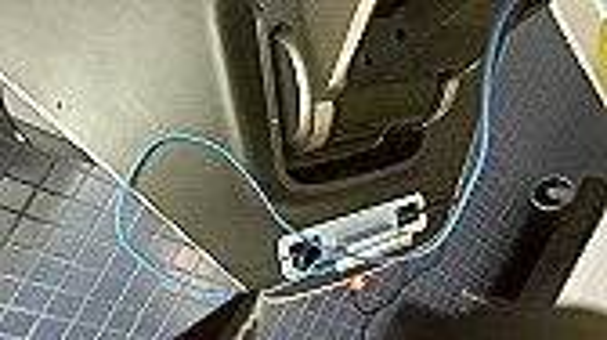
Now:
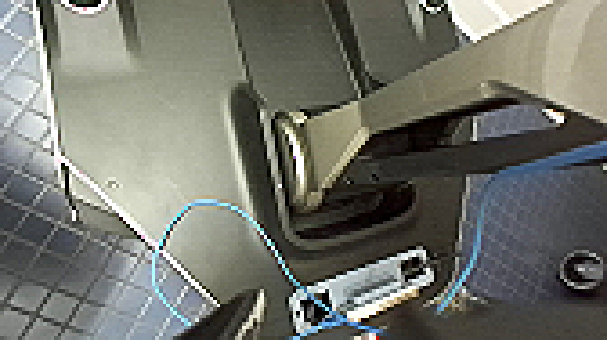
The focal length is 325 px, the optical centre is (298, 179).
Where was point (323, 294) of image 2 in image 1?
[313, 240]
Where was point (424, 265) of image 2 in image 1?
[420, 211]
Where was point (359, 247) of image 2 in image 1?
[355, 193]
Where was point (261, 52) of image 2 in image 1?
out of view
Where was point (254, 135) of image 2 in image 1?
[248, 54]
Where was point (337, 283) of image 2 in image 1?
[328, 229]
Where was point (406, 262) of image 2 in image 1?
[403, 207]
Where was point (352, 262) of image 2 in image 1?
[344, 207]
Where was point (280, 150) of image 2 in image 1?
[280, 78]
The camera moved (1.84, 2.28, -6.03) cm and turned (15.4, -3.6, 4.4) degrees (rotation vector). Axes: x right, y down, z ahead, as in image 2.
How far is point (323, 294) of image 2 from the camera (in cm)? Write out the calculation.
In image 1: (313, 240)
Lens distortion: small
Corrected for the turn = (313, 240) rotated by (-15.4, 3.6, -4.4) degrees = (345, 336)
Parallax in y = 336 - 294 = 42 px
Pixels from centre = 336 - 179 = 157 px
Depth = (focal length · move down - pixels from centre · move ahead) / parallax = (325 · 2.28 - 157 · (-6.03)) / 42 = (741 - (-946.71)) / 42 = 1687.71 / 42 = 40.2 cm
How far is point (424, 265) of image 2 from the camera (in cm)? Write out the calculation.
In image 1: (420, 211)
Lens distortion: small
Corrected for the turn = (420, 211) rotated by (-15.4, 3.6, -4.4) degrees = (458, 295)
Parallax in x = 458 - 424 = 34 px
Pixels from centre = 458 - 298 = 160 px
Depth = (focal length · move right - pixels from centre · move ahead) / parallax = (325 · 1.84 - 160 · (-6.03)) / 34 = (598 - (-964.8)) / 34 = 1562.8 / 34 = 46.0 cm
